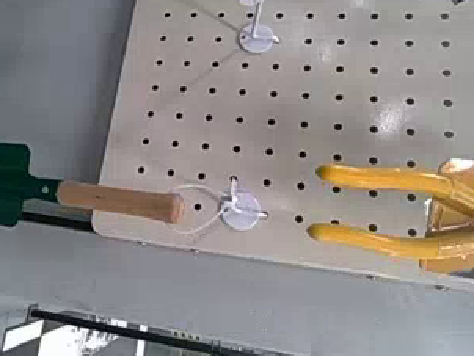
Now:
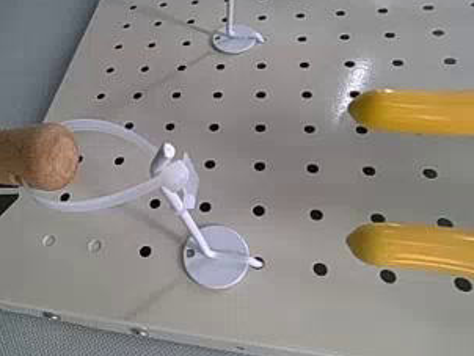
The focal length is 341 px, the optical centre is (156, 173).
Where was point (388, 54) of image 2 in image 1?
[369, 61]
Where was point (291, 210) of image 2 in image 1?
[286, 183]
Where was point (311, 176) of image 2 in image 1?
[301, 160]
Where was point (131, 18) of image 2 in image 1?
[170, 5]
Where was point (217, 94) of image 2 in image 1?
[242, 91]
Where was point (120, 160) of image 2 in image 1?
[175, 143]
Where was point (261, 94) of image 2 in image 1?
[273, 93]
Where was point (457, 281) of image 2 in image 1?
[371, 226]
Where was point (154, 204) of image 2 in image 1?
[201, 176]
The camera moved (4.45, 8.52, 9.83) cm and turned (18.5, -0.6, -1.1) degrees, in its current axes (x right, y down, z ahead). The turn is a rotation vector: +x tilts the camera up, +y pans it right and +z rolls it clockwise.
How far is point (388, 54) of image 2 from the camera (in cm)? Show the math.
Same point in image 1: (369, 61)
Lens distortion: small
Corrected for the turn = (369, 61) rotated by (-18.5, 0.6, 1.1) degrees = (365, 178)
Shift in y = 178 - 54 = 124 px
Pixels from centre = 178 - 173 = 5 px
Depth = (focal length × move down - pixels from centre × move ahead) / shift = (341 × 8.52 - 5 × 9.83) / 124 = (2905.32 - 49.15) / 124 = 2856.17 / 124 = 23.0 cm
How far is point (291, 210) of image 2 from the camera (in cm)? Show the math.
Same point in image 1: (286, 183)
Lens distortion: small
Corrected for the turn = (286, 183) rotated by (-18.5, 0.6, 1.1) degrees = (298, 301)
Shift in y = 301 - 210 = 91 px
Pixels from centre = 301 - 173 = 128 px
Depth = (focal length × move down - pixels from centre × move ahead) / shift = (341 × 8.52 - 128 × 9.83) / 91 = (2905.32 - 1258.24) / 91 = 1647.08 / 91 = 18.1 cm
